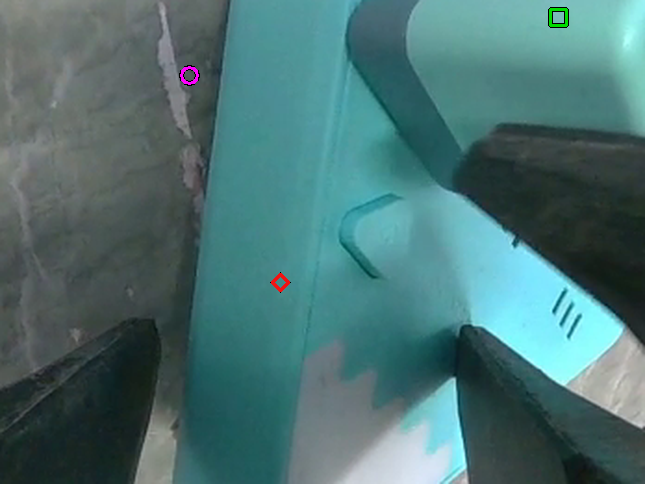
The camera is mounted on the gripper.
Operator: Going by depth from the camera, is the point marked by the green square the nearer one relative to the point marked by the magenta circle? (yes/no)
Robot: Yes
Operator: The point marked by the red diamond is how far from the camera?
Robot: The point marked by the red diamond sits about 118mm away.
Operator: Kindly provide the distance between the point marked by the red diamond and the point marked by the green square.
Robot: My estimate is 59mm.
